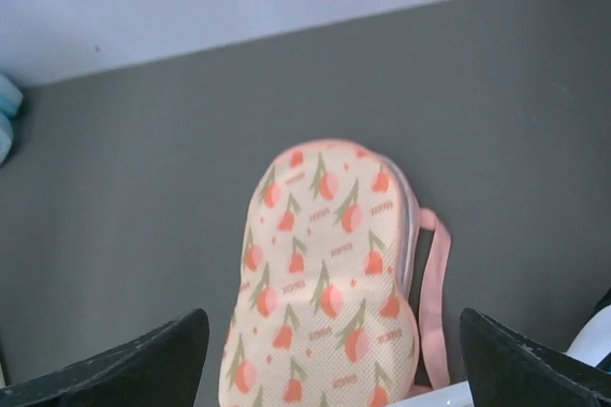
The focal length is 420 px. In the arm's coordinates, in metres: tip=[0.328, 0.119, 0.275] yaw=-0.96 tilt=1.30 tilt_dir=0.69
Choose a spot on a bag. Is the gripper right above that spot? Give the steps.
Bag: at (323, 349)
Where the gripper would land: (408, 391)
Offset right in the image: about -0.077 m
Offset up in the image: about 0.040 m
Image right, in the arm's axes = (cos(yaw), sin(yaw)) = (cos(-0.96), sin(-0.96)) = (0.574, -0.819)
Image up, in the arm's axes = (-sin(yaw), cos(yaw)) = (0.819, 0.574)
Move = offset right * image right + offset up * image up = -0.077 * (0.574, -0.819) + 0.040 * (0.819, 0.574) = (-0.011, 0.086) m
New position = tip + move = (0.328, 0.119) + (-0.011, 0.086) = (0.317, 0.205) m
Distance to move = sqrt((-0.011)^2 + 0.086^2) = 0.087 m
Lined up (within 0.02 m)? 0.087 >= 0.02, so no
